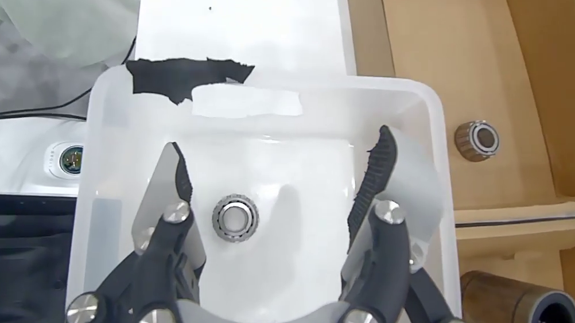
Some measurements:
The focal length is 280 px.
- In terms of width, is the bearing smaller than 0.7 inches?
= No
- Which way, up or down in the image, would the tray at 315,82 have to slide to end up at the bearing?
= down
